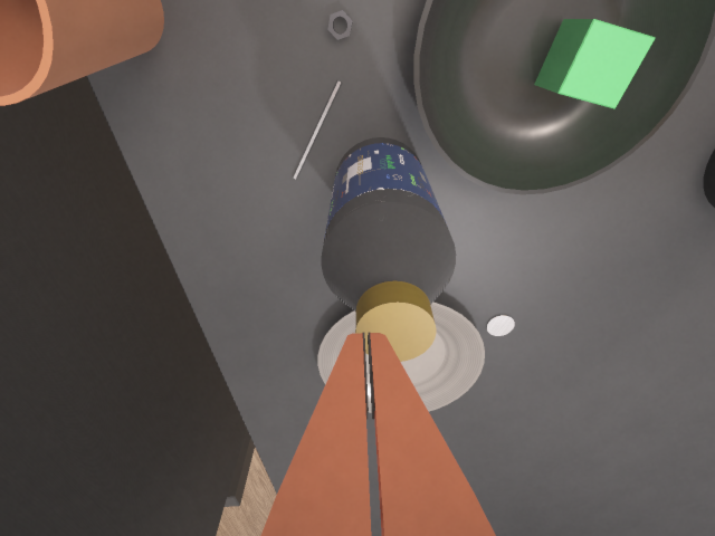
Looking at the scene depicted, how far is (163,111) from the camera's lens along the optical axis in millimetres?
247

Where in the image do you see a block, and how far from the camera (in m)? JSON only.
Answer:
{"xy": [593, 60], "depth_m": 0.195}

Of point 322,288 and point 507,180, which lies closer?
point 507,180

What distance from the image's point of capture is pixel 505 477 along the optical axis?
1.596 ft

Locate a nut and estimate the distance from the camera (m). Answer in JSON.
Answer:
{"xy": [332, 22], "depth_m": 0.214}

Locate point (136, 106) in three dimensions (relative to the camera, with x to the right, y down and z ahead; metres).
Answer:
(-0.144, -0.105, 0.246)

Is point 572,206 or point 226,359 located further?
point 226,359

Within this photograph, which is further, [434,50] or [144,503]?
[144,503]

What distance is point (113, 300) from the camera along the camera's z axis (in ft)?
2.31

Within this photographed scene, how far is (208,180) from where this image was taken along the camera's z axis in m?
0.27

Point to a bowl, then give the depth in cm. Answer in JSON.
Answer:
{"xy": [527, 121], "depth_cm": 24.4}

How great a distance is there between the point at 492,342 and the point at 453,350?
3.9 cm

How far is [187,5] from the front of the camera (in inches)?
8.50

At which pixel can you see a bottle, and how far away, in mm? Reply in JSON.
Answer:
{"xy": [388, 245], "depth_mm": 154}

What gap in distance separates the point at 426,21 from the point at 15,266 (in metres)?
0.62

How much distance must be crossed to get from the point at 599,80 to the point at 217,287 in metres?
0.30

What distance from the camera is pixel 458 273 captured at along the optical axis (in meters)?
0.31

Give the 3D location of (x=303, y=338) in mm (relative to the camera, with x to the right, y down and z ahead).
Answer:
(-51, 67, 357)

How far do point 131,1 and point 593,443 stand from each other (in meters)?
0.58

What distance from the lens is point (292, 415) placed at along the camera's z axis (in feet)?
1.38

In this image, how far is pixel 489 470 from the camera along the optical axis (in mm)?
478

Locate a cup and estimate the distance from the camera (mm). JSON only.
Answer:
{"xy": [69, 40], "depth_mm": 140}

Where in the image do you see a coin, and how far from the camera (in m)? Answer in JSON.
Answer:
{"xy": [499, 325], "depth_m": 0.343}
